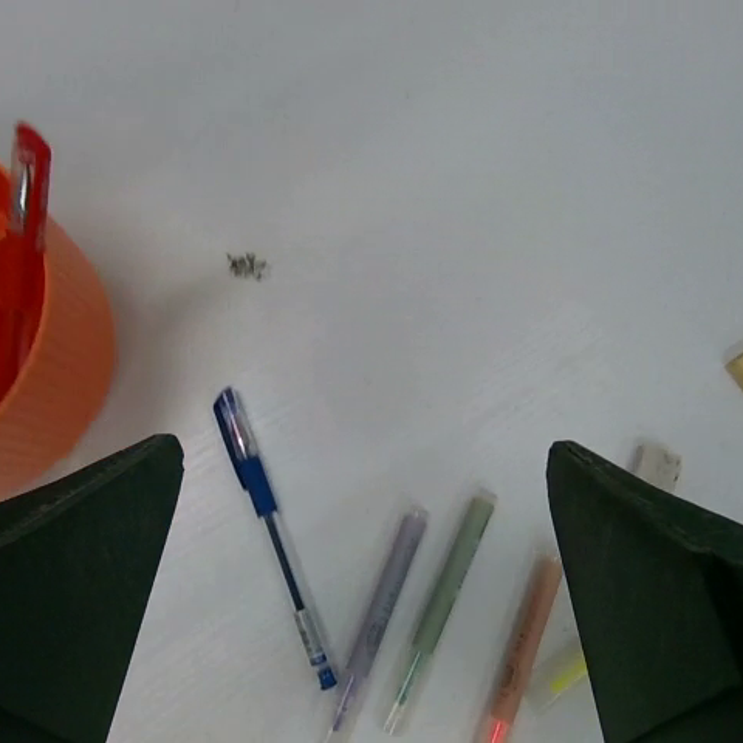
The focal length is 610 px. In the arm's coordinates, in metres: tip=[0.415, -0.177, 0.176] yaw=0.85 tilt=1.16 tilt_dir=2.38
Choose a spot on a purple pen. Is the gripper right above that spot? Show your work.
Purple pen: at (381, 612)
Going straight down, the gripper lands at: (343, 500)
Gap right in the picture ≈ 0.019 m
Gap up in the picture ≈ -0.052 m
Picture right, in the arm's axes = (cos(yaw), sin(yaw)) = (cos(0.85), sin(0.85)) = (0.660, 0.751)
Picture up, in the arm's axes = (-sin(yaw), cos(yaw)) = (-0.751, 0.660)
Move = gap right × picture right + gap up × picture up = 0.019 × (0.660, 0.751) + (-0.052) × (-0.751, 0.660) = (0.052, -0.020) m
Target = tip + move = (0.415, -0.177) + (0.052, -0.020) = (0.467, -0.197) m
Length of the move = √(0.052² + (-0.020)²) = 0.056 m
Lined up (within 0.02 m)? 0.056 ≥ 0.02, so no
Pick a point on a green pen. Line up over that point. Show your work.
Green pen: at (438, 604)
Going straight down, the gripper lands at: (343, 500)
Gap right in the picture ≈ 0.046 m
Gap up in the picture ≈ -0.048 m
Picture right, in the arm's axes = (cos(yaw), sin(yaw)) = (cos(0.85), sin(0.85)) = (0.660, 0.751)
Picture up, in the arm's axes = (-sin(yaw), cos(yaw)) = (-0.751, 0.660)
Move = gap right × picture right + gap up × picture up = 0.046 × (0.660, 0.751) + (-0.048) × (-0.751, 0.660) = (0.066, 0.003) m
Target = tip + move = (0.415, -0.177) + (0.066, 0.003) = (0.481, -0.174) m
Length of the move = √(0.066² + 0.003²) = 0.066 m
Lined up to begin with (within 0.02 m)? 0.066 ≥ 0.02, so no
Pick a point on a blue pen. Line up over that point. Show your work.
Blue pen: at (265, 519)
Going straight down, the gripper lands at: (343, 500)
Gap right in the picture ≈ -0.037 m
Gap up in the picture ≈ -0.010 m
Picture right, in the arm's axes = (cos(yaw), sin(yaw)) = (cos(0.85), sin(0.85)) = (0.660, 0.751)
Picture up, in the arm's axes = (-sin(yaw), cos(yaw)) = (-0.751, 0.660)
Move = gap right × picture right + gap up × picture up = -0.037 × (0.660, 0.751) + (-0.010) × (-0.751, 0.660) = (-0.017, -0.034) m
Target = tip + move = (0.415, -0.177) + (-0.017, -0.034) = (0.398, -0.211) m
Length of the move = √((-0.017)² + (-0.034)²) = 0.038 m
Lined up to begin with (within 0.02 m)? 0.038 ≥ 0.02, so no
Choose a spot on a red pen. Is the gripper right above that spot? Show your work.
Red pen: at (30, 178)
Going straight down, the gripper lands at: (343, 500)
Gap right in the picture ≈ -0.112 m
Gap up in the picture ≈ 0.099 m
Picture right, in the arm's axes = (cos(yaw), sin(yaw)) = (cos(0.85), sin(0.85)) = (0.660, 0.751)
Picture up, in the arm's axes = (-sin(yaw), cos(yaw)) = (-0.751, 0.660)
Move = gap right × picture right + gap up × picture up = -0.112 × (0.660, 0.751) + 0.099 × (-0.751, 0.660) = (-0.148, -0.019) m
Target = tip + move = (0.415, -0.177) + (-0.148, -0.019) = (0.267, -0.196) m
Length of the move = √((-0.148)² + (-0.019)²) = 0.149 m
Lined up (within 0.02 m)? 0.149 ≥ 0.02, so no
